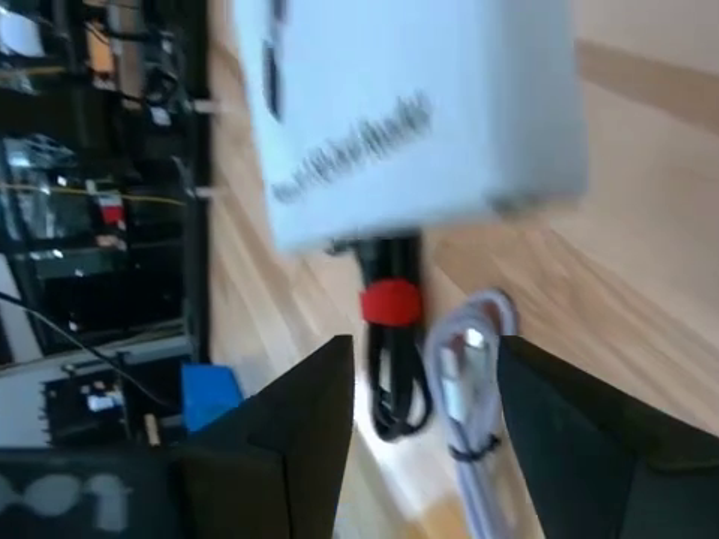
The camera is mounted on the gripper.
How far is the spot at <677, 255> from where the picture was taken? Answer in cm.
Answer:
11.7 centimetres or so.
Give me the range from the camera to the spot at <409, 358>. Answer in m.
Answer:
Maybe 0.216 metres.
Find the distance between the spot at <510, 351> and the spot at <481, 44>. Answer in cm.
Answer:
6.5 centimetres or so.
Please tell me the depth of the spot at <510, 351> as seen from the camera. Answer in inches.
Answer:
I'd estimate 3.7 inches.
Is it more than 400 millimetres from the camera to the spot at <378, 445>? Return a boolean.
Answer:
false
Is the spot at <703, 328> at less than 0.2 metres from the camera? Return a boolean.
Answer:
true
